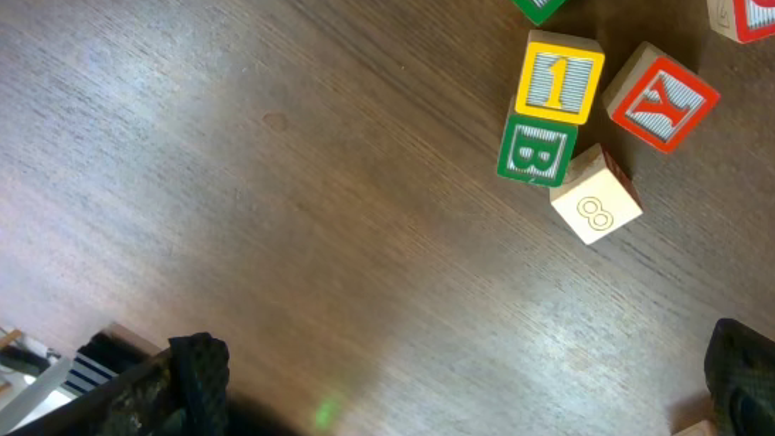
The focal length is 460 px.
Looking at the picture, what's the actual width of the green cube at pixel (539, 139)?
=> 0.030 meters.
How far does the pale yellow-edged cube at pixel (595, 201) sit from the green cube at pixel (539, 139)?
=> 0.039 meters.
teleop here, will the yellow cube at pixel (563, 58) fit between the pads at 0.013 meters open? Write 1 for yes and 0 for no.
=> 0
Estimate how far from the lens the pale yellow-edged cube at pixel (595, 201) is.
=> 0.207 meters.
